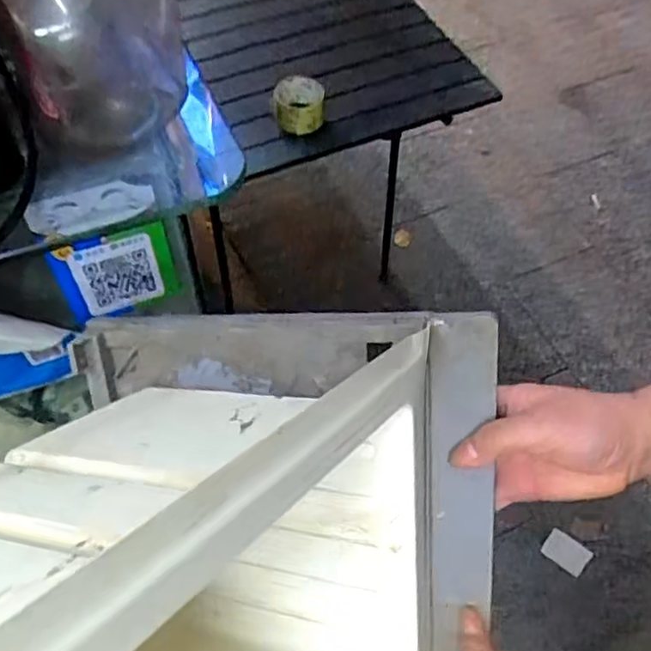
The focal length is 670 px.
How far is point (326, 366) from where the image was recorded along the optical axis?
18.19 inches

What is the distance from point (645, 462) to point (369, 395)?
0.214 meters

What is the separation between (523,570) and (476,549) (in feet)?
3.119

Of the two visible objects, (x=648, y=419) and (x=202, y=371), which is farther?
(x=202, y=371)

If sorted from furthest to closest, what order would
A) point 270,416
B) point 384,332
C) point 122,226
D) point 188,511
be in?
1. point 122,226
2. point 384,332
3. point 270,416
4. point 188,511

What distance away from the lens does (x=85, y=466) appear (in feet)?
1.128

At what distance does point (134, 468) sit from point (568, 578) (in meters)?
1.240

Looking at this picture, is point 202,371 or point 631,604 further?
point 631,604

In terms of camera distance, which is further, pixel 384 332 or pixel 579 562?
pixel 579 562

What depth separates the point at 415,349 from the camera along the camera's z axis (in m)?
0.406

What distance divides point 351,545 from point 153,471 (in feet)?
0.572

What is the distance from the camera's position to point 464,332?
438mm

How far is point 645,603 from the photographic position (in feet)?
4.239

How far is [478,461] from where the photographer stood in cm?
44.5

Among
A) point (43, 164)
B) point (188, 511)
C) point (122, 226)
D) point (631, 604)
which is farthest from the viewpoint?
point (631, 604)

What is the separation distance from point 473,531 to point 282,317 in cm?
21.3

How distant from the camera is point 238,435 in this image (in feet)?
1.193

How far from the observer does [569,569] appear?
1.320 meters

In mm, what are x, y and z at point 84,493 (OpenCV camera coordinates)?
(-114, 82, 311)

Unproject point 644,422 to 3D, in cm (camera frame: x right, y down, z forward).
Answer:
(21.0, 6.6, 42.8)

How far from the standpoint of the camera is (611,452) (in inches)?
16.80

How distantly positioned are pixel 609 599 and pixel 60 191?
128.9cm

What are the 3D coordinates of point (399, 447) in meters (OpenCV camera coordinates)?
(0.047, 0.079, 0.412)
